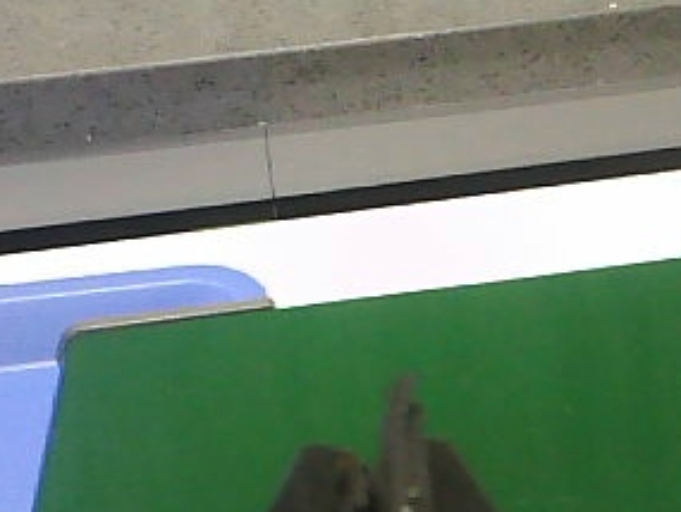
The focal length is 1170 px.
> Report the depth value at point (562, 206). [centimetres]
60.3
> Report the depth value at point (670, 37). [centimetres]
57.7
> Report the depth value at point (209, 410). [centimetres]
39.4
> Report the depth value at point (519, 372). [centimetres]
39.3
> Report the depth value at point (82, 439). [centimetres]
38.8
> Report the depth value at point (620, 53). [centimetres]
58.1
